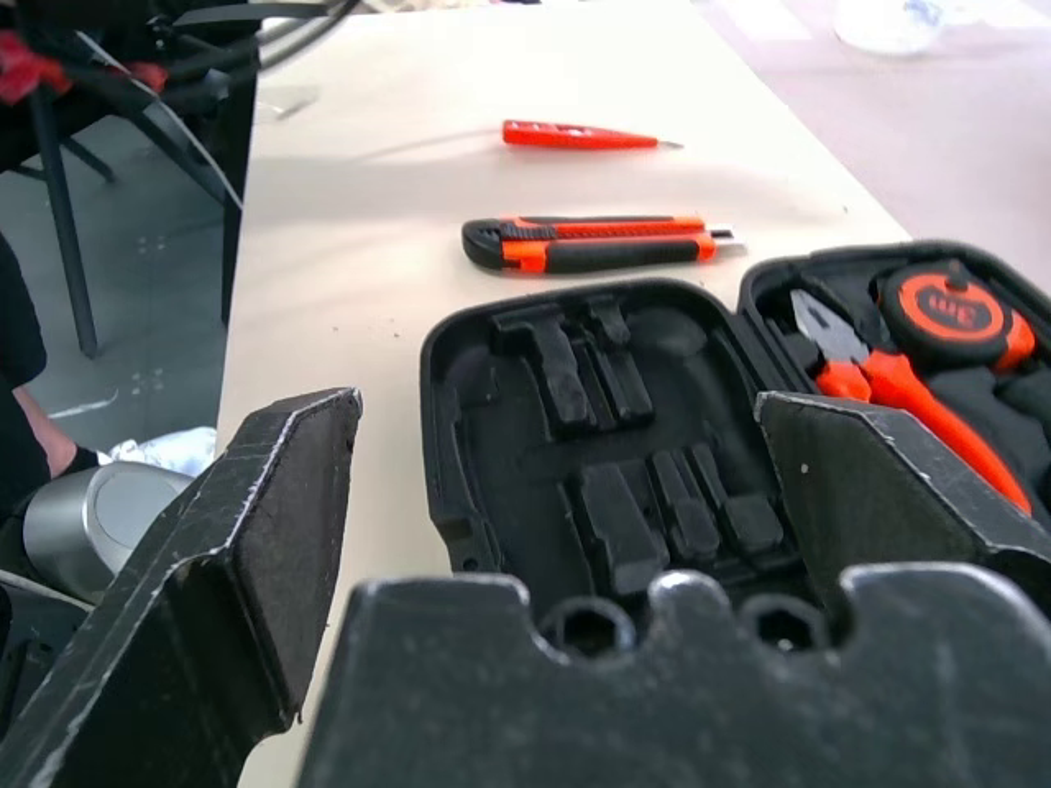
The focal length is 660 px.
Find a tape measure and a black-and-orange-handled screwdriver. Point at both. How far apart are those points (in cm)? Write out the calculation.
Tape measure: pixel (946, 320), depth ≈ 29.3 cm
Black-and-orange-handled screwdriver: pixel (531, 245), depth ≈ 34.5 cm
Gap across the image ≈ 19.0 cm
Depth gap = 34.5 - 29.3 = 5.2 cm
Distance = √(gap across the image² + depth gap²) = √(19.0² + 5.2²) = 19.7 cm
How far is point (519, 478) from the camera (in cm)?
25.9
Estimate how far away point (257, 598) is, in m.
0.06
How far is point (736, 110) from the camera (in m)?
0.47
